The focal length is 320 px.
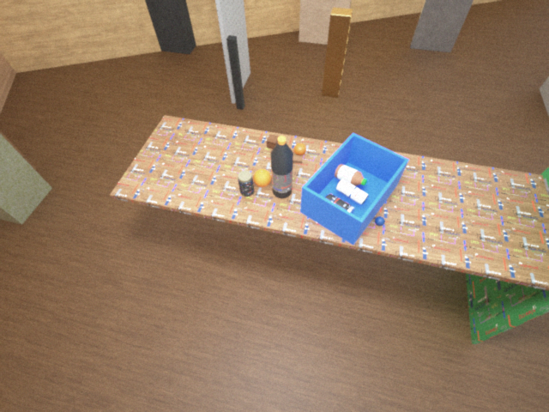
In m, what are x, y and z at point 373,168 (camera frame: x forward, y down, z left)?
(1.436, -0.168, -0.446)

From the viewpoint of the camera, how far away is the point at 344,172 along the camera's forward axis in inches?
54.32

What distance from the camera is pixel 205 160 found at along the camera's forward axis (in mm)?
1547

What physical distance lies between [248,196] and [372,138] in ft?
5.553

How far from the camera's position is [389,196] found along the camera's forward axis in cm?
138.4

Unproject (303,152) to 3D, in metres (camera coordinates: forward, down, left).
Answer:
(1.517, -0.255, -0.137)

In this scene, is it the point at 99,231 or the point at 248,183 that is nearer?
the point at 248,183

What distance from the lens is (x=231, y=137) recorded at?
5.367 feet

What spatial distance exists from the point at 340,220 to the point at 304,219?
185mm

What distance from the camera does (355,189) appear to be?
4.362 ft

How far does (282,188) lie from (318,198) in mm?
202

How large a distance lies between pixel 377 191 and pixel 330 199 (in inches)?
10.29

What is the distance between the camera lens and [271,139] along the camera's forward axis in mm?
1550

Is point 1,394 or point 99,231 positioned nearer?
point 1,394

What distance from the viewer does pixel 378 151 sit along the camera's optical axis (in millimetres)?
1350

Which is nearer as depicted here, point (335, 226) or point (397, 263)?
point (335, 226)

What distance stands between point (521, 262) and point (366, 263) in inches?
36.35

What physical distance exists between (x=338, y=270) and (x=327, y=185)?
2.605 ft

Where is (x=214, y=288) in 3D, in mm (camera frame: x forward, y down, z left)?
(1980, 514, 375)

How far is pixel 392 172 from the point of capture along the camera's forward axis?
4.521 ft

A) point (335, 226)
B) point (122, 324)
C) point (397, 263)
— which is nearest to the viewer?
point (335, 226)

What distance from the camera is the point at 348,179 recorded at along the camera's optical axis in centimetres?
137.1

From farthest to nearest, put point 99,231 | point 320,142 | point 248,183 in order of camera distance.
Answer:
point 99,231
point 320,142
point 248,183
